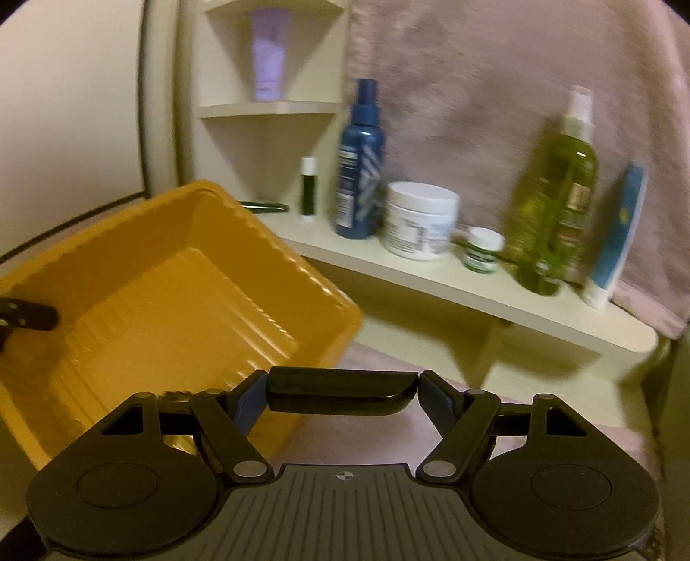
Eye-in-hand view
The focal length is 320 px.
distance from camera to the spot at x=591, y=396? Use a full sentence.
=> The spot at x=591, y=396 has a depth from the camera of 263 millimeters.
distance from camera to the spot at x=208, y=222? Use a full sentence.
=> The spot at x=208, y=222 has a depth from the camera of 289 millimeters.
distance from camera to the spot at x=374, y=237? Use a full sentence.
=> The spot at x=374, y=237 has a depth from the camera of 305 millimeters.
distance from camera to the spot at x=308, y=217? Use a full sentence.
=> The spot at x=308, y=217 has a depth from the camera of 332 millimeters.
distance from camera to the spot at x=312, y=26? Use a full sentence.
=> The spot at x=312, y=26 has a depth from the camera of 255 millimeters.
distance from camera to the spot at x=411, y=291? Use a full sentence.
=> The spot at x=411, y=291 has a depth from the camera of 362 millimeters.
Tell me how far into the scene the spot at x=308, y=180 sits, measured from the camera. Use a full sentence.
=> In this image, the depth of the spot at x=308, y=180 is roughly 312 millimeters.
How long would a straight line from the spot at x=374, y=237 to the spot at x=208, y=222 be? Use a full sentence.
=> The 3D distance between the spot at x=374, y=237 and the spot at x=208, y=222 comes to 163 millimeters.
